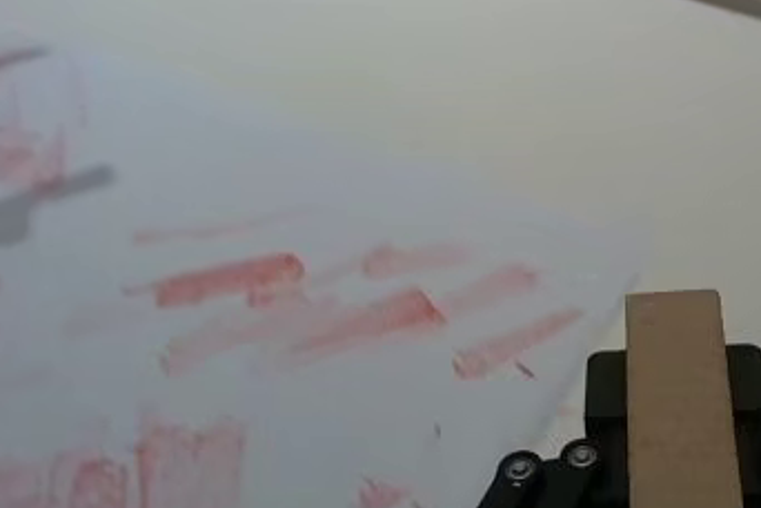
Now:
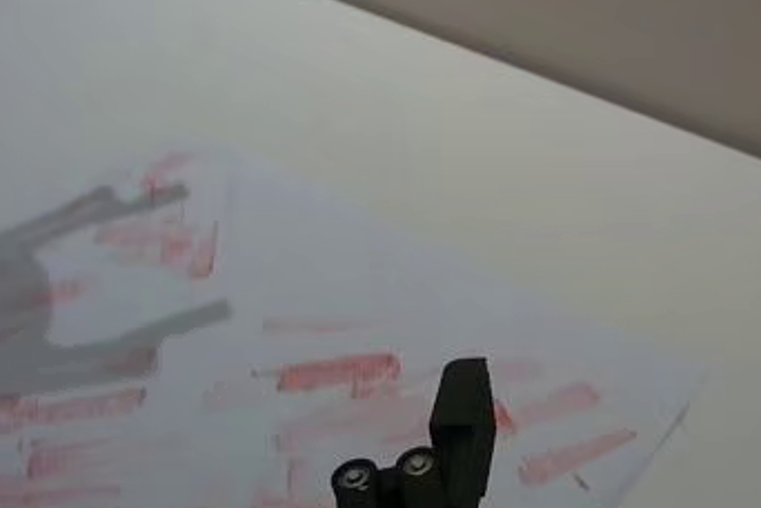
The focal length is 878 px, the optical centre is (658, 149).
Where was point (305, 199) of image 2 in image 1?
[169, 93]
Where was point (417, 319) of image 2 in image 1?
[316, 213]
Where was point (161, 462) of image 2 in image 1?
[21, 402]
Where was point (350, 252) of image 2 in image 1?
[229, 147]
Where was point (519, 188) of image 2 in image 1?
[419, 63]
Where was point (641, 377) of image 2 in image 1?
[578, 252]
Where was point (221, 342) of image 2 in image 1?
[82, 259]
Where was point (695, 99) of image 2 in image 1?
out of view
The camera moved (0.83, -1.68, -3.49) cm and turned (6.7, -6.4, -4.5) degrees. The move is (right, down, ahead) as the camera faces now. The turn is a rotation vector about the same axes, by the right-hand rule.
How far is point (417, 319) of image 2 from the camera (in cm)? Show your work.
Match in image 1: (316, 213)
Lens distortion: small
Corrected for the turn = (316, 213) rotated by (-6.7, 6.4, 4.5) degrees = (413, 290)
Shift in y = 290 - 319 = -29 px
Pixels from centre = 290 - 149 = 141 px
Depth = (focal length · move down - pixels from centre · move ahead) / shift = (878 · (-1.68) - 141 · (-3.49)) / (-29) = (-1475.04 - (-492.09)) / (-29) = -982.95 / (-29) = 33.9 cm
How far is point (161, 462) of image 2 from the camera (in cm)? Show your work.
Match in image 1: (21, 402)
Lens distortion: too large to triangulate
Depth ≈ 27.7 cm
